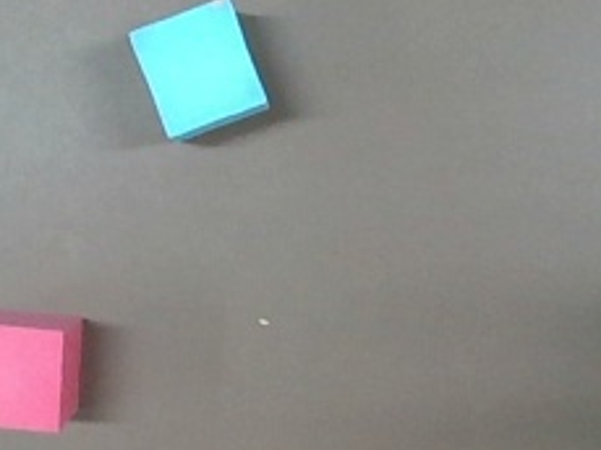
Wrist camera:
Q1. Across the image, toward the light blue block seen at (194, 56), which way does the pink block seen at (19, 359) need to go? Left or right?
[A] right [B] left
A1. A

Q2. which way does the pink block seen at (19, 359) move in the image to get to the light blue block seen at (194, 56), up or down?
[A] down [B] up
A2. B

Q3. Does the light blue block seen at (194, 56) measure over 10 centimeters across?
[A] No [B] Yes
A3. A

